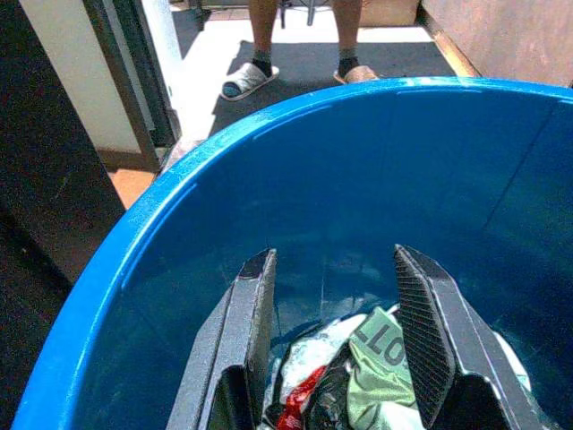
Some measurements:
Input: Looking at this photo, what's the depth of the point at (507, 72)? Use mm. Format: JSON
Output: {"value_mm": 1060}
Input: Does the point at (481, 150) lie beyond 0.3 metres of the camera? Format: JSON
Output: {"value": false}
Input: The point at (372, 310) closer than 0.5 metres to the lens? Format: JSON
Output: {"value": true}
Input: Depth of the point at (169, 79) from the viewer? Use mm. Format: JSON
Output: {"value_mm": 1029}
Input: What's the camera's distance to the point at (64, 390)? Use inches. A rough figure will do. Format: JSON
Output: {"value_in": 4}
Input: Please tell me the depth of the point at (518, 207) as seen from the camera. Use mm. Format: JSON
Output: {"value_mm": 232}
